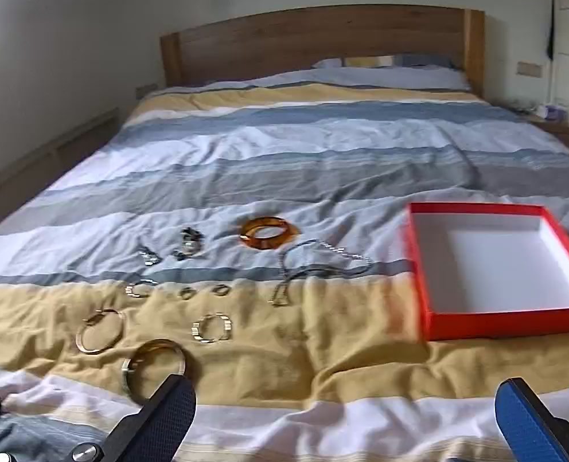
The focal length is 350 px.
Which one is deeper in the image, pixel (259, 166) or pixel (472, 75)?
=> pixel (472, 75)
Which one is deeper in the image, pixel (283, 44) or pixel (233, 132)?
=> pixel (283, 44)
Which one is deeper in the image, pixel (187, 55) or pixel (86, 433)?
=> pixel (187, 55)
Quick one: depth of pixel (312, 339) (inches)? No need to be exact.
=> 13 inches
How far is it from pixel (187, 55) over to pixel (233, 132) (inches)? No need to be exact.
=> 47 inches
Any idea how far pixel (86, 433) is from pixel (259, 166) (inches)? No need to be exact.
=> 25 inches
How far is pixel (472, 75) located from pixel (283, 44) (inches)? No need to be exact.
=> 42 inches
